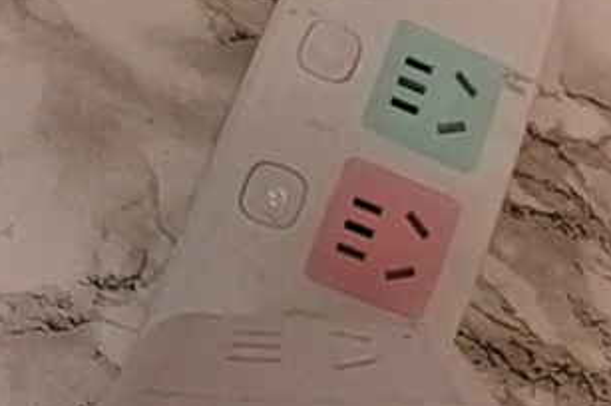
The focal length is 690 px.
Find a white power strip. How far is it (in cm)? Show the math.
Pixel: (349, 198)
Opposite edges: (242, 90), (504, 195)
Span in the image = √((504 - 242)² + (195 - 90)²) = 282 px
Physical span ≈ 7.6 cm
Distance from the camera = focal length · physical span / span in the image = 690 · 7.6 / 282 = 18.6 cm
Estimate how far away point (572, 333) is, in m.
0.210
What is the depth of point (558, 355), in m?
0.209
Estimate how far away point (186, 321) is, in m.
0.118
